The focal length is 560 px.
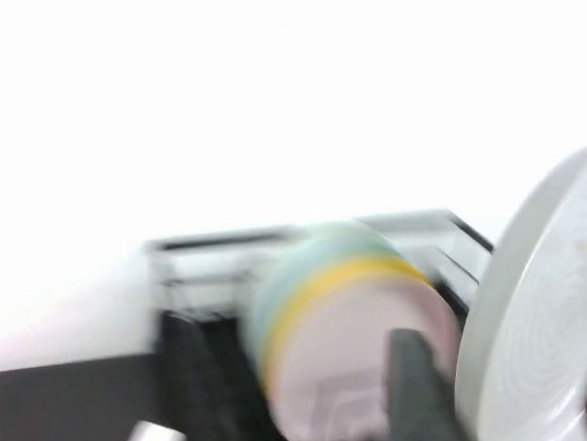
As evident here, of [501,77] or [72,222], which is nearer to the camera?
[72,222]

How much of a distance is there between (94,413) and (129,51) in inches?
14.91

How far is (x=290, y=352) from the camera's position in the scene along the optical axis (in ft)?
1.705

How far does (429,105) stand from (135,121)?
0.360m

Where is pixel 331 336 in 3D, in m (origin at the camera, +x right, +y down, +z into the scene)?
(0.035, 0.108, 0.525)

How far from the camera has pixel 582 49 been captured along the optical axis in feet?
2.506

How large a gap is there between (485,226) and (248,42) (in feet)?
1.470

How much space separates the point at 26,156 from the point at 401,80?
1.403 feet

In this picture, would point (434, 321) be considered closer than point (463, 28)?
Yes

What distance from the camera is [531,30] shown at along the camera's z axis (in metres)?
0.723

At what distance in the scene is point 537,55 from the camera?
2.437 ft

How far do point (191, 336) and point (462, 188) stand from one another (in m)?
0.417

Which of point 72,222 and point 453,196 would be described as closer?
point 72,222

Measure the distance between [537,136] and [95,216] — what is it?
594 millimetres

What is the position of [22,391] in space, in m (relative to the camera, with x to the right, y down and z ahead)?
(-0.295, 0.186, 0.616)

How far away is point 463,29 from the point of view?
68.8 cm

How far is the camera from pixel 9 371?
0.643 metres

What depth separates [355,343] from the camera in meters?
0.531

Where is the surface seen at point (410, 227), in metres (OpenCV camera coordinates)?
(0.162, 0.010, 0.788)

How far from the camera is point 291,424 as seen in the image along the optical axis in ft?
1.712

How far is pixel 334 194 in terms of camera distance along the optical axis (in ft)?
2.372

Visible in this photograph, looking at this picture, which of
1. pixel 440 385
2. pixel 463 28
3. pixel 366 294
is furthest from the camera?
pixel 463 28

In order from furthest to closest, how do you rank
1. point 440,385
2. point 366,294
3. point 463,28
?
point 463,28, point 366,294, point 440,385
